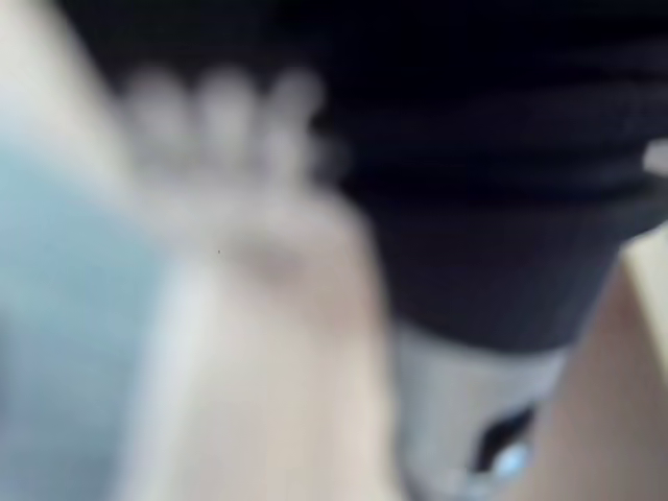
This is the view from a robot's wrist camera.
* **camera range to pixel (509, 433) (inches):** 3.5
* **pixel (117, 60)–pixel (180, 21) distance (inches):** 1.0
* **camera-to-pixel (391, 294) distance (inches):** 3.1
* **pixel (297, 147) depth from viewpoint (inches):** 3.2
* **distance between pixel (431, 217) and pixel (509, 433) (inches):** 2.8
* **pixel (431, 217) distance to camera (inches):** 2.5
